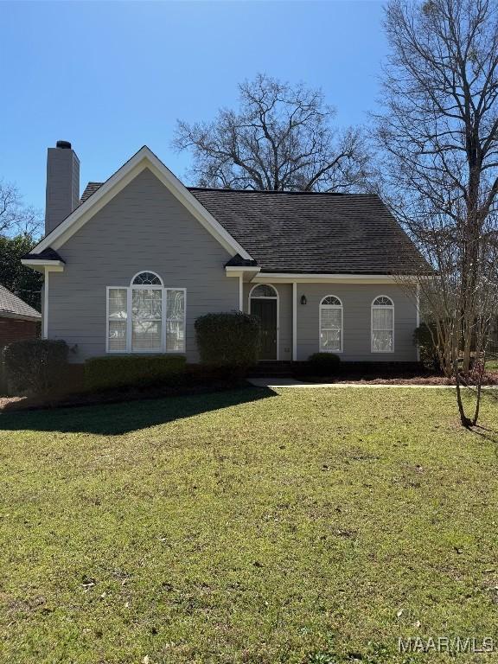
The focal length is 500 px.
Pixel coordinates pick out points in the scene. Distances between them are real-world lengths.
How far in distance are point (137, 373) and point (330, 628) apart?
9702mm

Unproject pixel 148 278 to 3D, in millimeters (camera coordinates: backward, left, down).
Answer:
(-13508, 2707, -1429)

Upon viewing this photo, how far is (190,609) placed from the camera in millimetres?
3357

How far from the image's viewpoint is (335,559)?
13.1 ft

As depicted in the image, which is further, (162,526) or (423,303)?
(423,303)

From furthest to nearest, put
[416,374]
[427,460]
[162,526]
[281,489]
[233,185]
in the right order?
[233,185]
[416,374]
[427,460]
[281,489]
[162,526]

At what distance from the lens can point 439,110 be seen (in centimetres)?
2286

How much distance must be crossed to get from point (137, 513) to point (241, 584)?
5.41 ft

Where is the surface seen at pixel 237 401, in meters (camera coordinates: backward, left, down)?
(-10.55, 0.25, 1.46)

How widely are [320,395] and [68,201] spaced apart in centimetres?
1134

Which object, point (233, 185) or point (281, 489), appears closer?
point (281, 489)

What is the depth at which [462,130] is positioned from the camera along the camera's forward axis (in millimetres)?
22578

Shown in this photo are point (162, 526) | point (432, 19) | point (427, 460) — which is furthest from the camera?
point (432, 19)

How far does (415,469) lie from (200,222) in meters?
9.37

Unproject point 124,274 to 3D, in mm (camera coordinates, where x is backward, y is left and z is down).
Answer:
(-13398, 3307, -1532)

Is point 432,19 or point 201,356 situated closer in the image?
point 201,356

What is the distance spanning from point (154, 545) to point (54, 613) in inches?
40.6

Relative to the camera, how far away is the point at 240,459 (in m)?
6.56

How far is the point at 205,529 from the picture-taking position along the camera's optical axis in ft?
14.9

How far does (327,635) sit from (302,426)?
16.6 ft

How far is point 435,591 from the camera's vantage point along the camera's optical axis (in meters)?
3.58

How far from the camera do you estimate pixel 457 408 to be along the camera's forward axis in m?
9.73

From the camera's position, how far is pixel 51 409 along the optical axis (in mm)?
10930
